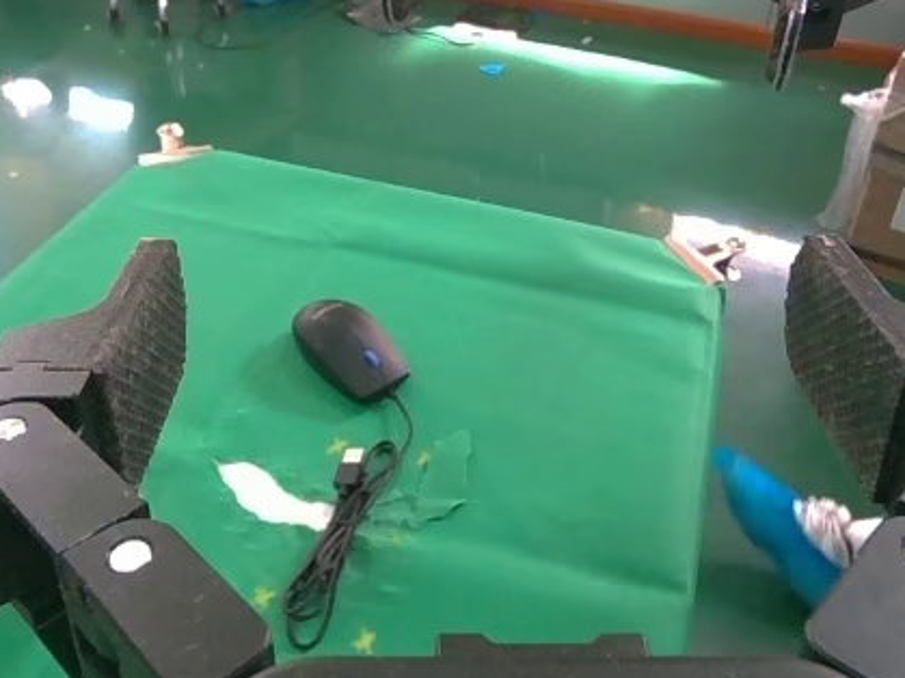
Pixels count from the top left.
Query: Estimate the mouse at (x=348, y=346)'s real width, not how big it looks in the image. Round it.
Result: 6 centimeters
